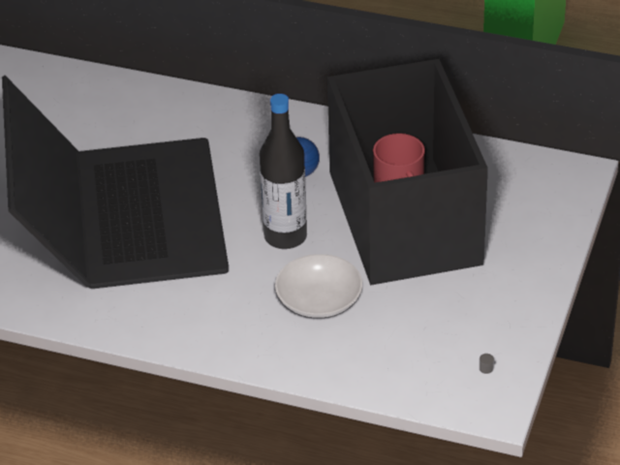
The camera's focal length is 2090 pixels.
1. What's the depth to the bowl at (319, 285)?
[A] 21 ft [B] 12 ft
[B] 12 ft
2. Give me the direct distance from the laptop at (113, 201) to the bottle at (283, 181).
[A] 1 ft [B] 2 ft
[A] 1 ft
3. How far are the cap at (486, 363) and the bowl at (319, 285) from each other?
1 ft
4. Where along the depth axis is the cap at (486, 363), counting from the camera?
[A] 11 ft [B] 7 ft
[A] 11 ft
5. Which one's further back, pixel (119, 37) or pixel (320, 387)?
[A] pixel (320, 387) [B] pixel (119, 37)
[B] pixel (119, 37)
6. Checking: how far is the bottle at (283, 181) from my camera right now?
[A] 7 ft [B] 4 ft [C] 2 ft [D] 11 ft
[D] 11 ft
